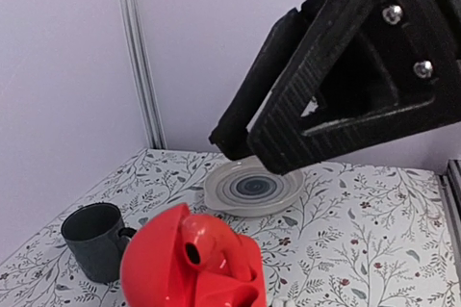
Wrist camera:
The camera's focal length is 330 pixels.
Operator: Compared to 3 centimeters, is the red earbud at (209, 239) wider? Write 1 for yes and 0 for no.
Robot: 0
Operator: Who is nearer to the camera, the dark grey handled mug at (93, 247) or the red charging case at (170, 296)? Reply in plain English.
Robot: Of the dark grey handled mug at (93, 247) and the red charging case at (170, 296), the one in front from the camera's view is the red charging case.
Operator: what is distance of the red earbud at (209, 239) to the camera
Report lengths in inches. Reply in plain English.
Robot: From the lens, the red earbud at (209, 239) is about 3.3 inches away.
